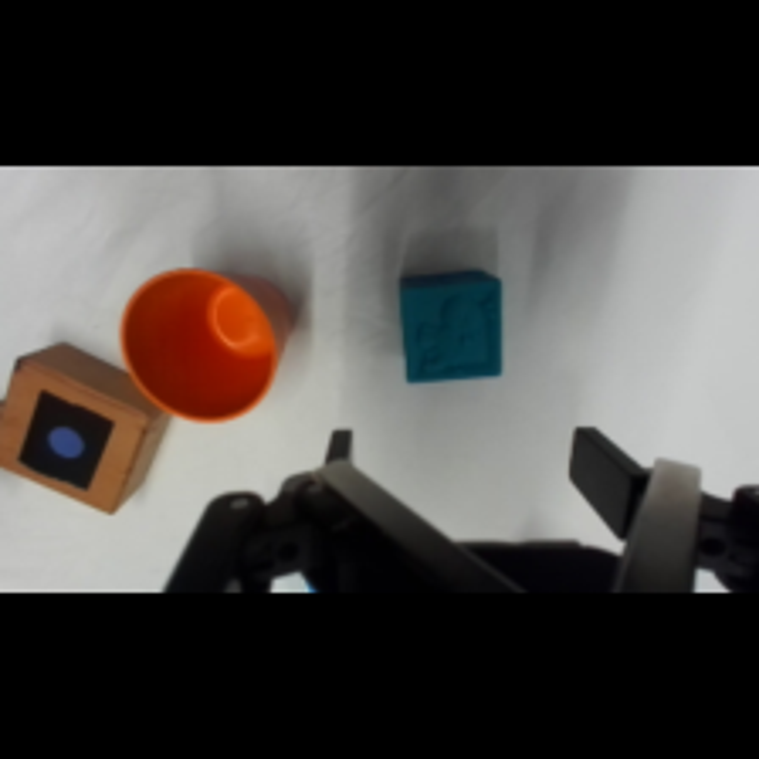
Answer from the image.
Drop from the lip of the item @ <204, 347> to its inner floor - 3 inches
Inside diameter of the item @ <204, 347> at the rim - 3 inches
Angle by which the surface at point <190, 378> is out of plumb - 10 deg
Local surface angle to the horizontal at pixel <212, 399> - 80 deg
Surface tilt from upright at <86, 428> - 89 deg
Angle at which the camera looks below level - 73 deg
